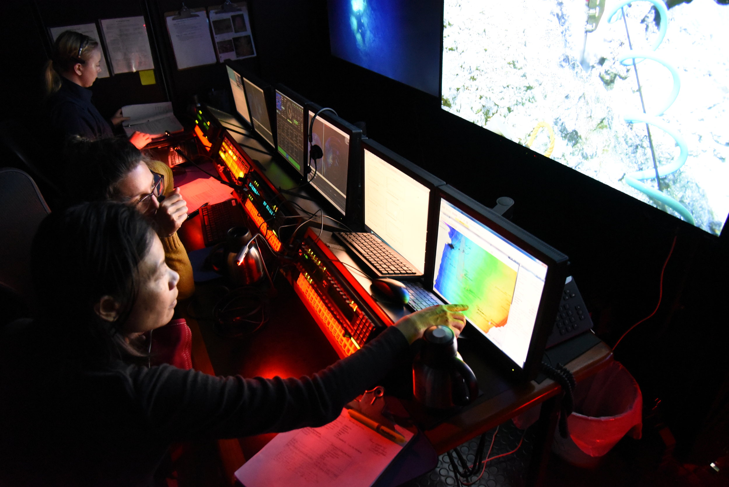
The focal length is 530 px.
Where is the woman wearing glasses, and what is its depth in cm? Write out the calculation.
Pixel: (134, 190)
Endpoints: (76, 136), (194, 284)
Apparent size = √((194 - 76)² + (284 - 136)²) = 189 px
Physical size ≈ 60.2 cm
Distance from the camera = focal length × physical size / apparent size = 530 × 60.2 / 189 = 168.8 cm
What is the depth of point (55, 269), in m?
1.008
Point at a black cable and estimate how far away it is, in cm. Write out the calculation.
Pixel: (567, 389)
Endpoints: (557, 364), (569, 434)
Apparent size = √((569 - 557)² + (434 - 364)²) = 71 px
Physical size ≈ 17.4 cm
Distance from the camera = focal length × physical size / apparent size = 530 × 17.4 / 71 = 129.9 cm
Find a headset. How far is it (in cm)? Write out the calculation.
Pixel: (313, 146)
Endpoints: (308, 173), (322, 108)
Apparent size = √((322 - 308)² + (173 - 108)²) = 66 px
Physical size ≈ 23.6 cm
Distance from the camera = focal length × physical size / apparent size = 530 × 23.6 / 66 = 189.5 cm
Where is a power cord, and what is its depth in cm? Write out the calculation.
Pixel: (659, 295)
Endpoints: (614, 351), (676, 235)
Apparent size = √((676 - 614)² + (351 - 235)²) = 132 px
Physical size ≈ 43.1 cm
Distance from the camera = focal length × physical size / apparent size = 530 × 43.1 / 132 = 173.1 cm
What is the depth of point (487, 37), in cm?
198.7
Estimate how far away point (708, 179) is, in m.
1.395
